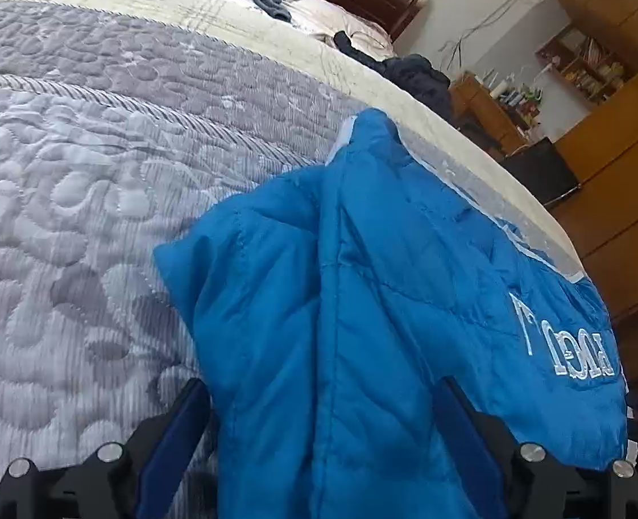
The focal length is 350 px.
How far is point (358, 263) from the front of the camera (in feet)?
0.408

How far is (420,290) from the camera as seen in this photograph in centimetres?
12.9

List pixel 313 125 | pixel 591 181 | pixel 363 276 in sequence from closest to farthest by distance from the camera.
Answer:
pixel 363 276, pixel 313 125, pixel 591 181

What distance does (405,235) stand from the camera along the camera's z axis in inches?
5.48

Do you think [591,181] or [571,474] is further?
[591,181]

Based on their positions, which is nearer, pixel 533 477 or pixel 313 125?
pixel 533 477

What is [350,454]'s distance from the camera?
89 mm

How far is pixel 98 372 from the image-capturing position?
0.108 metres

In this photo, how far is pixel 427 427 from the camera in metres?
0.102

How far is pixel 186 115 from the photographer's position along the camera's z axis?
0.676ft

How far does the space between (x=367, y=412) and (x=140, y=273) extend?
110 millimetres

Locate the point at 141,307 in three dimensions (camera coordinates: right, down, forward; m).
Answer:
(-0.074, 0.018, 0.132)

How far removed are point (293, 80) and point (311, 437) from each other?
1.025 feet

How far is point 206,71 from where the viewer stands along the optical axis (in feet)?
0.781

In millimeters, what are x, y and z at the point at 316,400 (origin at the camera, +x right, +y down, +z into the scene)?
(-1, 41, 97)

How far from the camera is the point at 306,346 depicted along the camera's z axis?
0.350ft

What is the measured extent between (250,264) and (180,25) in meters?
0.285

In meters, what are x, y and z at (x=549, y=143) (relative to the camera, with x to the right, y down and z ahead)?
(1.344, -0.728, 1.672)

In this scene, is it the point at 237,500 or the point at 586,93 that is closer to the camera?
the point at 237,500

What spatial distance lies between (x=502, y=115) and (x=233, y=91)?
246.2 centimetres

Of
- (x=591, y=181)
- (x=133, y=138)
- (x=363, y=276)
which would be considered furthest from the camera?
(x=591, y=181)

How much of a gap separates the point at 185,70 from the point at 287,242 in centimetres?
19.0

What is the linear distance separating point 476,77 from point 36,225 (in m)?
3.132
